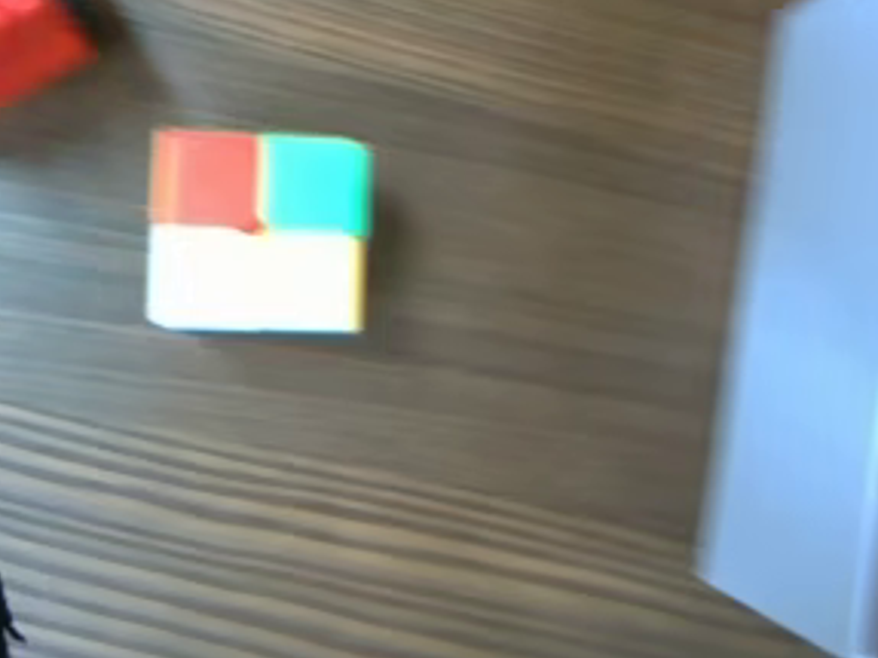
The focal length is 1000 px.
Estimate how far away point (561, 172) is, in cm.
31.6
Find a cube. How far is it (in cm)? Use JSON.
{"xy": [261, 215], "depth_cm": 24.8}
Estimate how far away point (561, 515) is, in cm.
30.9
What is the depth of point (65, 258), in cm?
28.6
